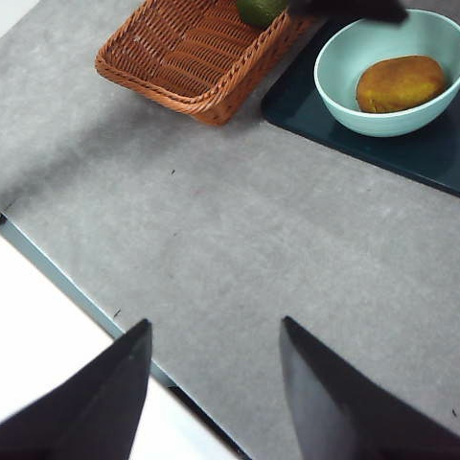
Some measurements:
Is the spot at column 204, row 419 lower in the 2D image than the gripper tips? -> Yes.
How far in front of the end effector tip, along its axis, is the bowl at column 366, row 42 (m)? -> The bowl at column 366, row 42 is 0.327 m ahead.
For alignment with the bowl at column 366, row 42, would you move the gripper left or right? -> Going by the photo, right.
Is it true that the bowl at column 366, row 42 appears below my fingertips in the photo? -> No.
